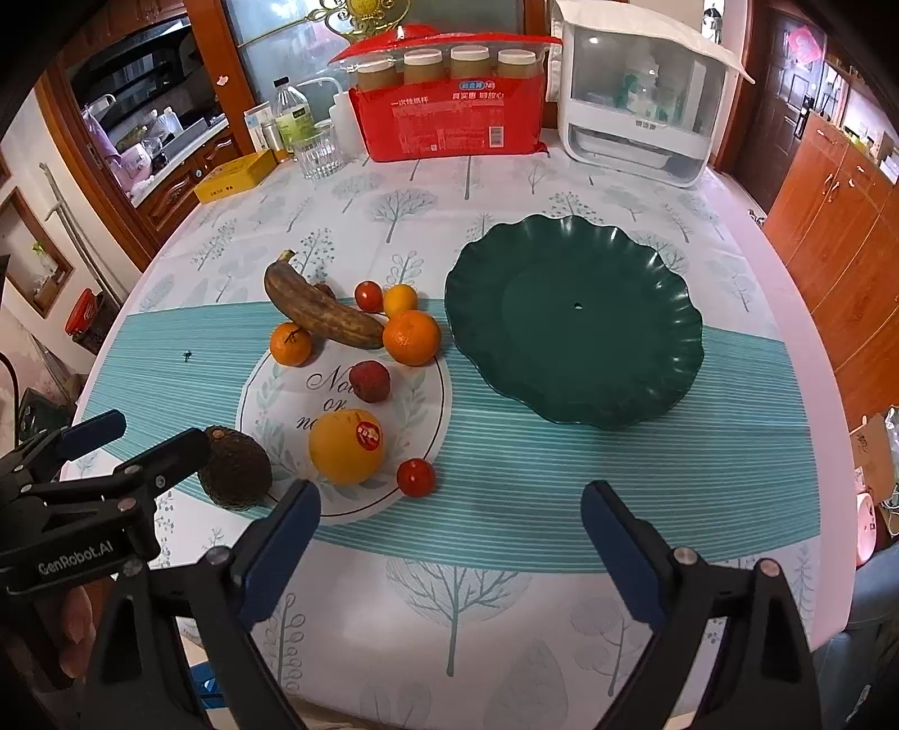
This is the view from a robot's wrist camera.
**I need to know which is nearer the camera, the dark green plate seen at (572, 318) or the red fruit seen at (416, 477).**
red fruit

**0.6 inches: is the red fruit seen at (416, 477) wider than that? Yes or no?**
yes

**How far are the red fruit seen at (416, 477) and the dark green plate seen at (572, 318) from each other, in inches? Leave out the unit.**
7.5

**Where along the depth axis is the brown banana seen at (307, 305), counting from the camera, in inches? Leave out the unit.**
10.6

